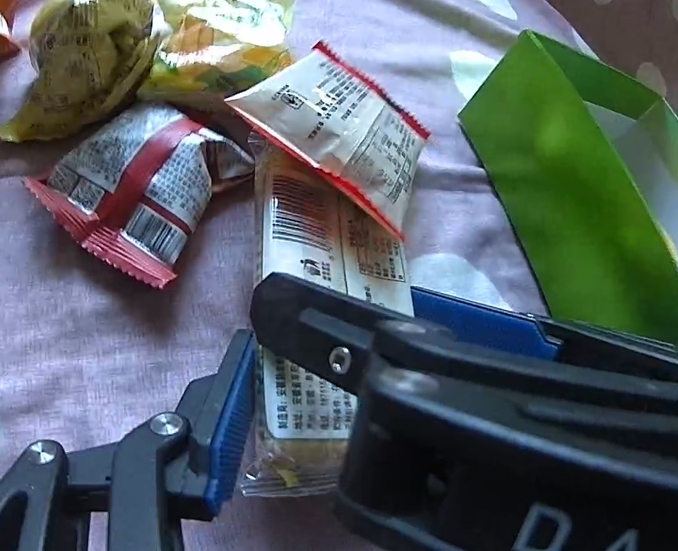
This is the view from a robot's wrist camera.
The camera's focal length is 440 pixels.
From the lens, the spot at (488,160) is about 218 mm away.
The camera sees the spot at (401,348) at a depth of 67 mm.
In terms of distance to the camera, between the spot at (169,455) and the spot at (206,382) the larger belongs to the spot at (206,382).
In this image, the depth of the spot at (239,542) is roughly 107 mm.
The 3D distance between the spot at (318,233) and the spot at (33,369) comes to 99 mm.
